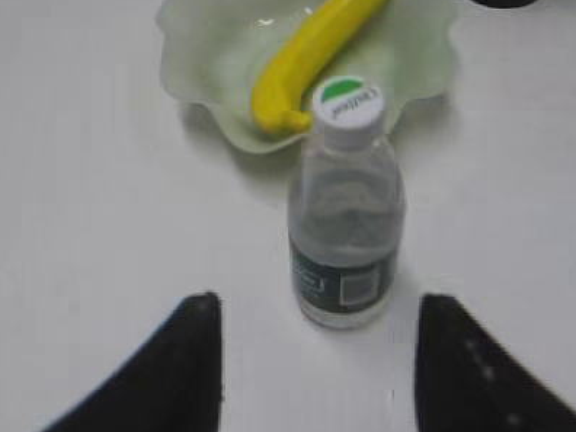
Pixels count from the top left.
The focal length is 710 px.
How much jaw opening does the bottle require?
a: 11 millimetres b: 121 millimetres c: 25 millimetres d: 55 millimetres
d
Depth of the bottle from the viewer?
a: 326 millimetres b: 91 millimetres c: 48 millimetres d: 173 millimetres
a
